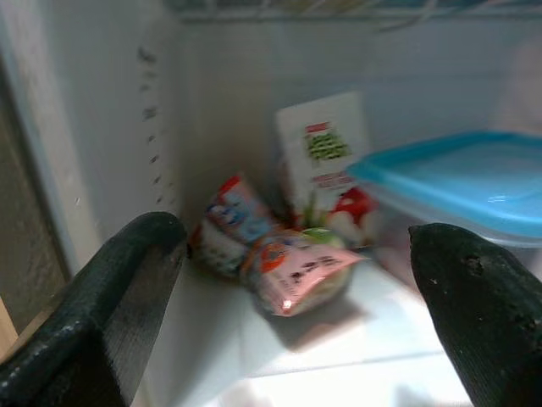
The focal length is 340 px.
The camera sees the pouch near (296, 272) at a depth of 21 centimeters.
Looking through the camera, the carton near (327, 158) is about 24 centimeters away.
Taking the spot at pixel (465, 248) as the reference, the spot at pixel (67, 256) is farther away by 4 centimeters.
Between the carton near (327, 158) and the pouch near (296, 272), the distance is 8 centimeters.
Measured in 3D, the distance from the spot at pixel (483, 348) to the spot at pixel (500, 323) is 1 centimeter.
